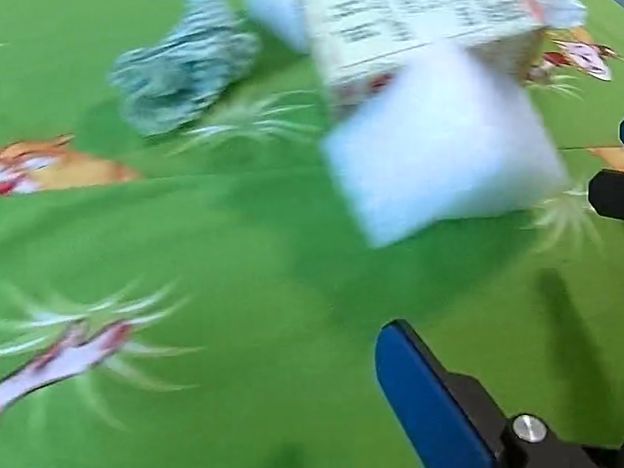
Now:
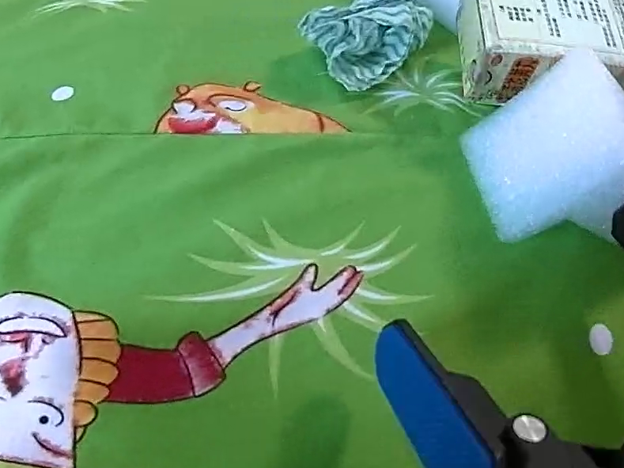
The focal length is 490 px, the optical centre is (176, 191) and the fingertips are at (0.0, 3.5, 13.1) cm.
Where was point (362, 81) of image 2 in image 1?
[164, 122]
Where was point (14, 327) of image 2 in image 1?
out of view
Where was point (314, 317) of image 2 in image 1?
[75, 372]
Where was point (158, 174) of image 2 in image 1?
out of view
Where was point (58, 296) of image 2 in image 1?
out of view
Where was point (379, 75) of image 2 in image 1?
[186, 113]
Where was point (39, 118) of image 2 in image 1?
out of view
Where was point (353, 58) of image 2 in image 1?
[155, 101]
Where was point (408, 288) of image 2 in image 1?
[176, 341]
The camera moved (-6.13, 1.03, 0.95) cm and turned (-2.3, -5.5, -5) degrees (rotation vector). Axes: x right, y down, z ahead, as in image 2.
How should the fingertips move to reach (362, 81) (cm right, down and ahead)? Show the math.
Match in image 1: (164, 122)
Lens distortion: too large to triangulate
Depth ~ 19.9 cm
Right of the camera ~ 8.1 cm
Down from the camera ~ -4.8 cm
Offset = (right, down, depth) - fingertips = (8.1, -4.8, 19.9) - (0.0, 3.5, 13.1) = (8.1, -8.3, 6.8) cm
If I closed now, would that point be between the fingertips? no
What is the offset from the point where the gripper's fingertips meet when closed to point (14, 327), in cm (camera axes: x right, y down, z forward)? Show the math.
Match in image 1: out of view, so can't triangulate
Depth ~ 13.8 cm
Right of the camera ~ -4.9 cm
Down from the camera ~ 4.1 cm
Offset = (right, down, depth) - fingertips = (-4.9, 4.1, 13.8) - (0.0, 3.5, 13.1) = (-4.9, 0.6, 0.7) cm
If I closed now, would that point be between the fingertips? maybe
